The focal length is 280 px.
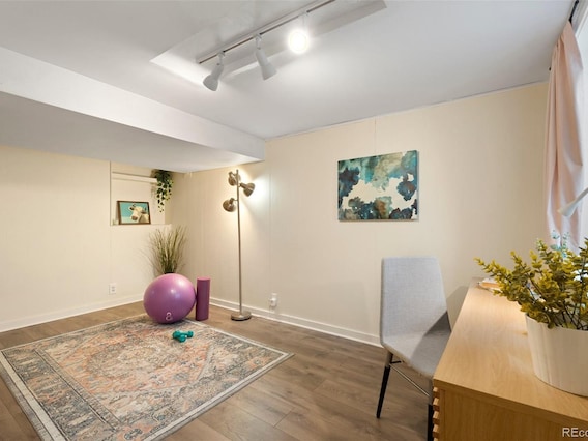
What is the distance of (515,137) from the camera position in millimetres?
2206

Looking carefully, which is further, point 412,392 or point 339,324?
point 339,324

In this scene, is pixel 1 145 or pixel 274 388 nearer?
pixel 274 388

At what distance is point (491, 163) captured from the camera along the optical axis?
230 cm

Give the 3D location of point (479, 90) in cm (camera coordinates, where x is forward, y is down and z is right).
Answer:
(229, -106, 152)

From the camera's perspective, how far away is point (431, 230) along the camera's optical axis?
2.56 metres

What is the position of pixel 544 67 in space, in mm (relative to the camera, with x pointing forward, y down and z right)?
(1939, -1063, 1743)

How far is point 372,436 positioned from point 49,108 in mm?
2978

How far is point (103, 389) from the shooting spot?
6.80 ft

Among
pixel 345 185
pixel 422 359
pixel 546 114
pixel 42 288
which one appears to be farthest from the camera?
pixel 42 288

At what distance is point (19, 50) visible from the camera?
5.78 feet

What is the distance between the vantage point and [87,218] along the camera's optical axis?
3.99m

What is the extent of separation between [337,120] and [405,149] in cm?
77

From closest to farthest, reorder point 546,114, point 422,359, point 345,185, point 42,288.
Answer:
point 422,359, point 546,114, point 345,185, point 42,288

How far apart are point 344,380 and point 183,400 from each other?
118cm

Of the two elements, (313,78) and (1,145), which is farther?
(1,145)

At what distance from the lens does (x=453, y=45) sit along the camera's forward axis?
1.70 m

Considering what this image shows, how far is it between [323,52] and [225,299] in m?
3.48

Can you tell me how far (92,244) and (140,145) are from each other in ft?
6.71

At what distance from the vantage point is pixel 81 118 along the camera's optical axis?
2.18 meters

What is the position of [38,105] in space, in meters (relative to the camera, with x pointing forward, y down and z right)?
(1.93, -0.78, -1.72)

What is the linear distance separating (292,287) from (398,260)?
1.75 meters

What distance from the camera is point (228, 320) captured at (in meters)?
3.56
